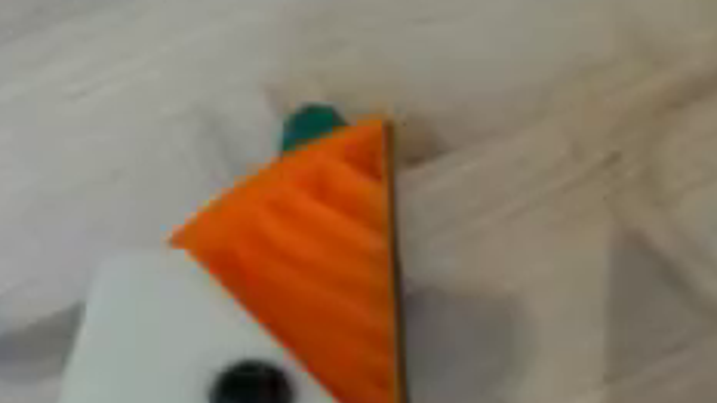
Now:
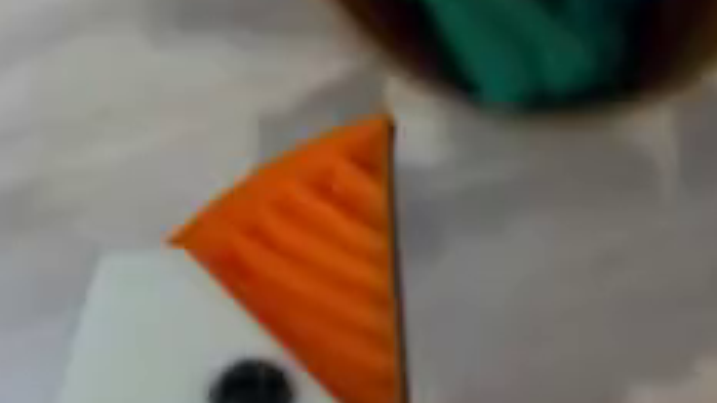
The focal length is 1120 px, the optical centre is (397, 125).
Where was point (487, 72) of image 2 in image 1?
out of view
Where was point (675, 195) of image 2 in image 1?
out of view
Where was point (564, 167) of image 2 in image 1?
out of view
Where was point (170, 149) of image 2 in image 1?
out of view
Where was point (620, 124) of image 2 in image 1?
out of view
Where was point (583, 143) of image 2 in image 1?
out of view
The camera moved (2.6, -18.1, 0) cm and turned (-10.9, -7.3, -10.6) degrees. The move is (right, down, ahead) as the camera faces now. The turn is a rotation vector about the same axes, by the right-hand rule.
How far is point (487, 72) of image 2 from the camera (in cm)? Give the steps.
Same point in image 1: out of view, so can't triangulate
Estimated depth: about 27.7 cm
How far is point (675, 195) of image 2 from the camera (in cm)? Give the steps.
Same point in image 1: out of view, so can't triangulate
Estimated depth: about 38.4 cm
